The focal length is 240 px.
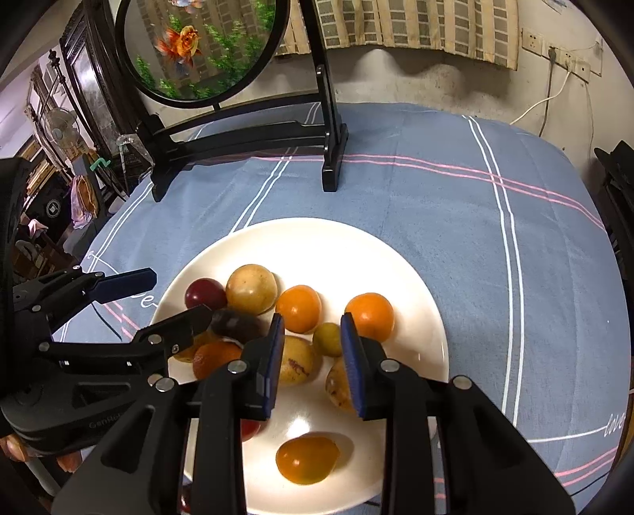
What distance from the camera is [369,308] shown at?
160 millimetres

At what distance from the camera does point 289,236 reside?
22.8 cm

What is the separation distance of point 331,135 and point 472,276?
234 mm

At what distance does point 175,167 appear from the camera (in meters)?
0.414

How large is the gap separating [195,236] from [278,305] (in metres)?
0.170

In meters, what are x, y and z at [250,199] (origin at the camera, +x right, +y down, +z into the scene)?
(-0.085, -0.080, 0.315)

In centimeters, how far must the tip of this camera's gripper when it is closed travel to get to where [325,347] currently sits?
4.5

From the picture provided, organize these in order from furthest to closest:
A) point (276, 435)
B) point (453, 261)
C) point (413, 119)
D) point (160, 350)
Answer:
point (413, 119) → point (453, 261) → point (276, 435) → point (160, 350)

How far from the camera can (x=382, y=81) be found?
700 millimetres

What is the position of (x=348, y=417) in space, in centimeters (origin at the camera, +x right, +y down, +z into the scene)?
(2.5, 11.5, 14.9)

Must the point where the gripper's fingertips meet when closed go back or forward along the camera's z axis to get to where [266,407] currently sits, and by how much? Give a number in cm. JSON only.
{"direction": "back", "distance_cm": 6.5}

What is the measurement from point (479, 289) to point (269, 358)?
18.7 centimetres

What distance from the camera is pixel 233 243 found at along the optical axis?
23.3 centimetres

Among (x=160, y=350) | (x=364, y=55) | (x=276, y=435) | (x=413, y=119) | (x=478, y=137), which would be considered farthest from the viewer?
(x=364, y=55)

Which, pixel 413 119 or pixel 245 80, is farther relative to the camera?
pixel 413 119

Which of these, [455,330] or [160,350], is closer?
[160,350]

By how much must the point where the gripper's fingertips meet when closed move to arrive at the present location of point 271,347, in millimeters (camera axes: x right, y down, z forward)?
(-18, -2, -40)

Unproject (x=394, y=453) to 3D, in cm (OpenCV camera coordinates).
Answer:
(1.9, 4.6, 4.2)

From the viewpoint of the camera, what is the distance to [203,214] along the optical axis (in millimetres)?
307

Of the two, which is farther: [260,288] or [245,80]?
[245,80]

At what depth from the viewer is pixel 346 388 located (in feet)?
0.452

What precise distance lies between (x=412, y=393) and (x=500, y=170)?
12.67 inches

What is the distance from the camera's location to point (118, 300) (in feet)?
0.856

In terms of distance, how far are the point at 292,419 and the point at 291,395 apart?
0.80 inches

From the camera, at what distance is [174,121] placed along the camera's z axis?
1103mm

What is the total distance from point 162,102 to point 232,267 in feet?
1.049

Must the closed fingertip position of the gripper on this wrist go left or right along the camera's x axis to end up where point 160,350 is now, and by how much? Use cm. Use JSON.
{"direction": "left", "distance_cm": 6.6}
